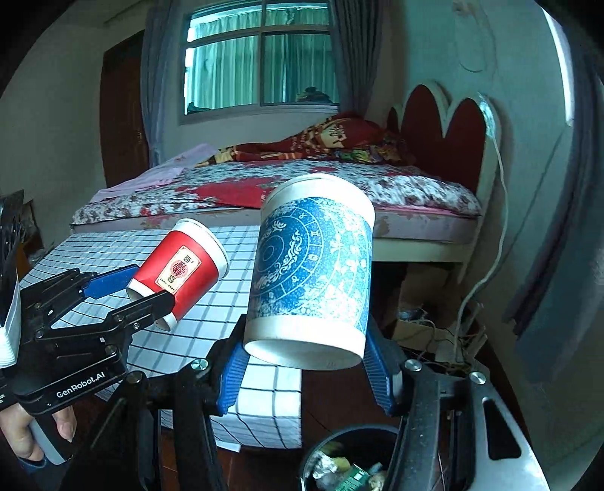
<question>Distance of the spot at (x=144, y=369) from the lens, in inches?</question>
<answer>10in</answer>
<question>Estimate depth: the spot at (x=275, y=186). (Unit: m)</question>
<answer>0.75m</answer>
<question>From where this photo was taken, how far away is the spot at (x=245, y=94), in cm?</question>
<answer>174cm</answer>
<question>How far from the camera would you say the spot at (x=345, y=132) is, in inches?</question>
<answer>51in</answer>
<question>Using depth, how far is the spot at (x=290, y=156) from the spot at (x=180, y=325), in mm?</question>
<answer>1321mm</answer>
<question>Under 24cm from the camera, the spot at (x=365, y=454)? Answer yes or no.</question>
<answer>No</answer>
